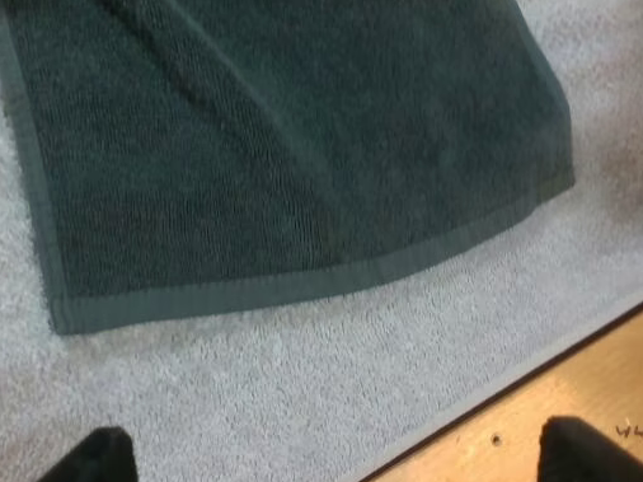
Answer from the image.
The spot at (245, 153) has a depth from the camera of thirty-four centimetres.
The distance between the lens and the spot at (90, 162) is thirty-one centimetres.
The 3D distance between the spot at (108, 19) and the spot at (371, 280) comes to sixteen centimetres.
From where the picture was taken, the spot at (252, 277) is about thirty-four centimetres away.
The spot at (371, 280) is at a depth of thirty-six centimetres.
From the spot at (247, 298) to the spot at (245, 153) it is six centimetres.
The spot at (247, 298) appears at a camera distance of thirty-three centimetres.
